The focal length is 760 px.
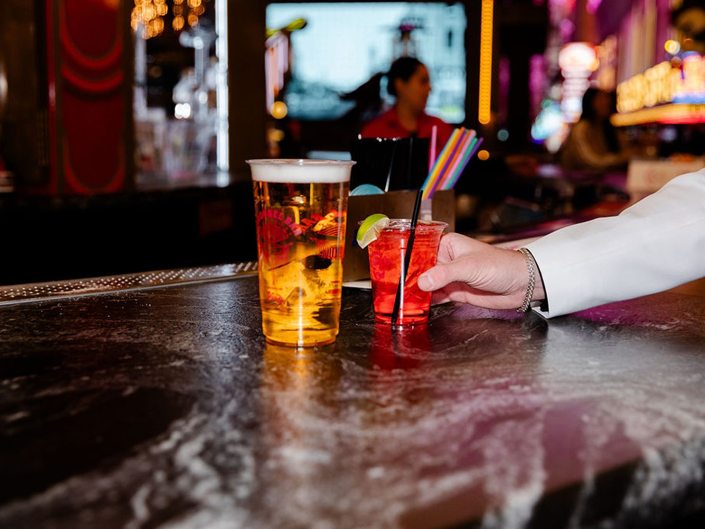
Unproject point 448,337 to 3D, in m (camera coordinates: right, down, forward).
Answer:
(0.11, 0.09, 0.90)

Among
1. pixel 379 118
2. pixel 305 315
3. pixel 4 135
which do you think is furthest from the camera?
pixel 379 118

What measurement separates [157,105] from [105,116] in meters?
2.64

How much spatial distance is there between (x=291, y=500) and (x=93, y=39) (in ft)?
10.4

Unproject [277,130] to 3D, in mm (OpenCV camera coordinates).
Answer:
(-712, -1272, 7268)

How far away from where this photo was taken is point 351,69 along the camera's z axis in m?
6.67

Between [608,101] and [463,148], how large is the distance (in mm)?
5735

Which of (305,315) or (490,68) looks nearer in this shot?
(305,315)

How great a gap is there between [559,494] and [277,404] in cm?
25

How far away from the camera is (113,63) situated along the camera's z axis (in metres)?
3.36

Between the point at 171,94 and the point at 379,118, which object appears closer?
the point at 379,118

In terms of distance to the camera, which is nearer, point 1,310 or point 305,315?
point 305,315

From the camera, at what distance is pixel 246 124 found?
17.7 ft

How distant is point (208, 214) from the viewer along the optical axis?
3.46 meters

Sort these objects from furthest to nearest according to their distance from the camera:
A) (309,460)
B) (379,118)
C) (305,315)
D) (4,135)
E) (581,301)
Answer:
(379,118) > (4,135) > (581,301) > (305,315) > (309,460)

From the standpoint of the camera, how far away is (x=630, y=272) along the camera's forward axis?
97 cm

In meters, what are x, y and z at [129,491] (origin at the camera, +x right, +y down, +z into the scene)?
(-0.14, 0.14, 0.48)

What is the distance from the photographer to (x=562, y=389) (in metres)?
0.70

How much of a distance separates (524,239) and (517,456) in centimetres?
116

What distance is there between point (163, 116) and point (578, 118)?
3685 millimetres

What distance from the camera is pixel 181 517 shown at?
0.45 m

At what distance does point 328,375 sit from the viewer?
0.73 metres

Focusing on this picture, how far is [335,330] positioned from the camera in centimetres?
86
